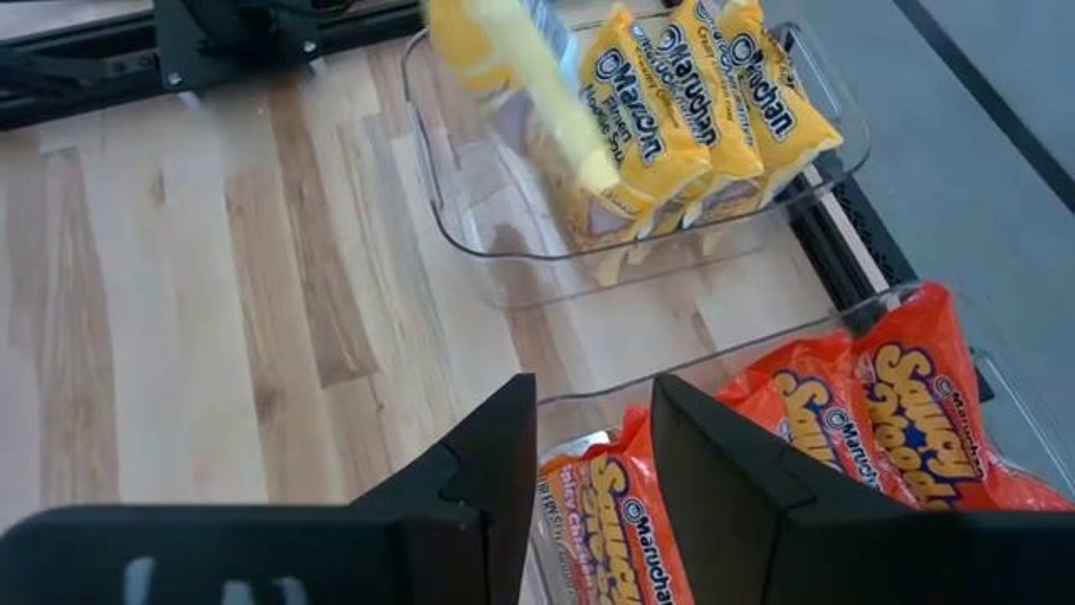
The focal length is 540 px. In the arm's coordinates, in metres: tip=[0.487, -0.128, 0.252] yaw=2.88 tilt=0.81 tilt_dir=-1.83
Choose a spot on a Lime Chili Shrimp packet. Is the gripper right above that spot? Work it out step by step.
Lime Chili Shrimp packet: at (797, 392)
Where the gripper would land: (564, 506)
Gap right in the image ≈ 0.127 m
Gap up in the image ≈ 0.058 m
Image right, in the arm's axes = (cos(yaw), sin(yaw)) = (cos(2.88), sin(2.88)) = (-0.966, 0.259)
Image up, in the arm's axes = (-sin(yaw), cos(yaw)) = (-0.259, -0.966)
Move = gap right × image right + gap up × image up = 0.127 × (-0.966, 0.259) + 0.058 × (-0.259, -0.966) = (-0.138, -0.023) m
Goal = tip + move = (0.487, -0.128) + (-0.138, -0.023) = (0.349, -0.151) m
Length of the move = √((-0.138)² + (-0.023)²) = 0.140 m
Lined up (within 0.02 m)? 0.140 ≥ 0.02, so no
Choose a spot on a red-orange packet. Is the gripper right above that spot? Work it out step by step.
Red-orange packet: at (916, 363)
Where the gripper would land: (564, 506)
Gap right in the image ≈ 0.185 m
Gap up in the image ≈ 0.067 m
Image right, in the arm's axes = (cos(yaw), sin(yaw)) = (cos(2.88), sin(2.88)) = (-0.966, 0.259)
Image up, in the arm's axes = (-sin(yaw), cos(yaw)) = (-0.259, -0.966)
Move = gap right × image right + gap up × image up = 0.185 × (-0.966, 0.259) + 0.067 × (-0.259, -0.966) = (-0.196, -0.017) m
Goal = tip + move = (0.487, -0.128) + (-0.196, -0.017) = (0.291, -0.145) m
Length of the move = √((-0.196)² + (-0.017)²) = 0.197 m
Lined up (within 0.02 m)? 0.197 ≥ 0.02, so no
